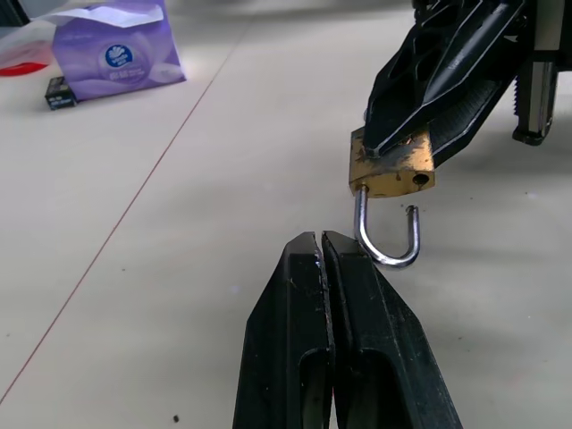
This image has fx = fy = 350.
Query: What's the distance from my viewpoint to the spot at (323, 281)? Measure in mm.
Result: 72 mm
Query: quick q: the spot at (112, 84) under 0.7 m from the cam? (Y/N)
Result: Y
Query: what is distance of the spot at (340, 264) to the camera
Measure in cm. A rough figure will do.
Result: 7 cm
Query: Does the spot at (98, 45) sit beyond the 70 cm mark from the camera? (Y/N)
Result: N
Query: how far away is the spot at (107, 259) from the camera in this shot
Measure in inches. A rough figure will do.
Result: 9 in
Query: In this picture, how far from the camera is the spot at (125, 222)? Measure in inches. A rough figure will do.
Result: 9 in
